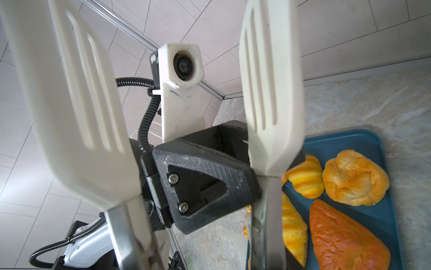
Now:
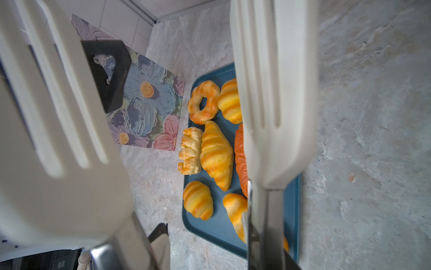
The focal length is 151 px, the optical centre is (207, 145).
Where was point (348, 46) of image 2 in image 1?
out of view
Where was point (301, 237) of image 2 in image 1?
out of view
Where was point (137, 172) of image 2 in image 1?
hidden
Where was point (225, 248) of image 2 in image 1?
out of view
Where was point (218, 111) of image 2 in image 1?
[287, 182]
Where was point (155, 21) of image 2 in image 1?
[223, 97]
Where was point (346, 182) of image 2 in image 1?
out of view
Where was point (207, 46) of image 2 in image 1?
hidden
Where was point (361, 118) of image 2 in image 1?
out of view
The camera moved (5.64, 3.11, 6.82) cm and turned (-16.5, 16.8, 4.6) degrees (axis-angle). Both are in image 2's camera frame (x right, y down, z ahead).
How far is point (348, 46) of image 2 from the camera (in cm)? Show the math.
In image 1: out of view, so can't triangulate
Depth by eye: about 23.5 cm
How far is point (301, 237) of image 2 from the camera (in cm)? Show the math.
In image 1: out of view, so can't triangulate
Depth by eye: about 24.4 cm
